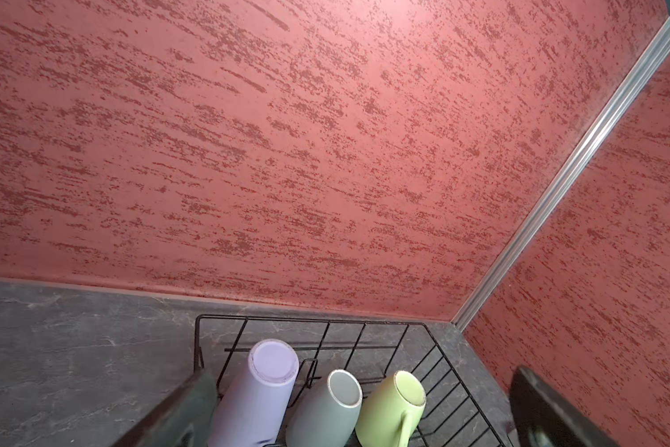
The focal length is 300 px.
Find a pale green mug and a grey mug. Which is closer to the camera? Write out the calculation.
Pale green mug: at (386, 413), depth ~ 43.6 cm
Grey mug: at (321, 425), depth ~ 37.3 cm
Comparison: 37.3 < 43.6
Closer: grey mug
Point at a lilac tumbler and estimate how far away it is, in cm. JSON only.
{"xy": [252, 409], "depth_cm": 32.6}
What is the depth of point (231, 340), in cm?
52.3
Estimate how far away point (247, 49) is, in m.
0.416
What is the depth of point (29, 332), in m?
0.387
